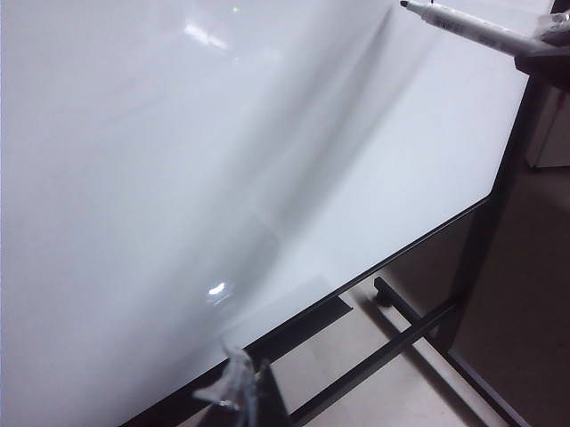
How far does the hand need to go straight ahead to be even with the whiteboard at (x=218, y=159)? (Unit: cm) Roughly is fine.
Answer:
about 25cm
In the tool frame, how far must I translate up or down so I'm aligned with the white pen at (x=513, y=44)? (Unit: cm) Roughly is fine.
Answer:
up: 5cm
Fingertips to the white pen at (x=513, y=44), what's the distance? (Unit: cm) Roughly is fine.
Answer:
about 30cm
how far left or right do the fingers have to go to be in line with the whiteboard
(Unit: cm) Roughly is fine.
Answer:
left: 5cm
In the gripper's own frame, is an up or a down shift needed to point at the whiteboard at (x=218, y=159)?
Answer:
down
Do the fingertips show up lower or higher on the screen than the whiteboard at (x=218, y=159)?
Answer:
lower
